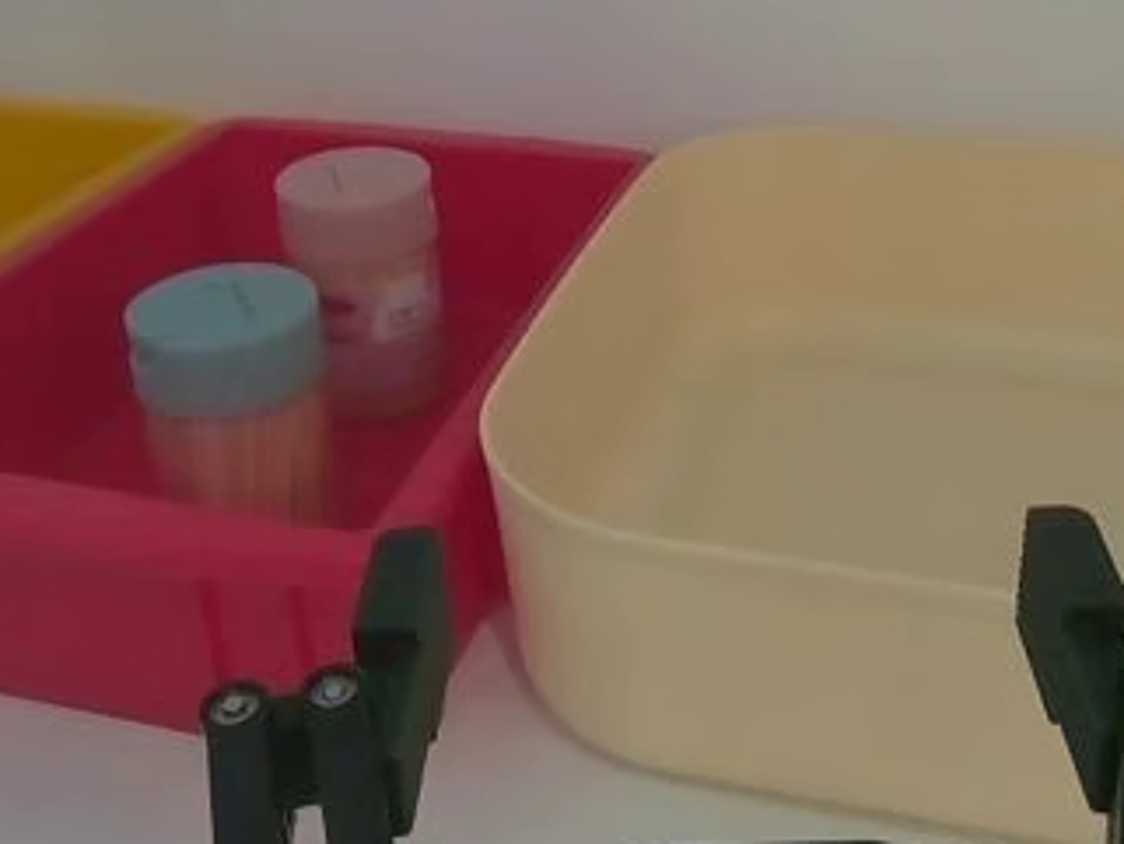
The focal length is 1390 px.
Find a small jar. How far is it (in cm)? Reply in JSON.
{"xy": [229, 351], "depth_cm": 34.4}
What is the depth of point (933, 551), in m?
0.404
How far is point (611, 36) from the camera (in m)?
0.537
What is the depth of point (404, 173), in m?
0.444
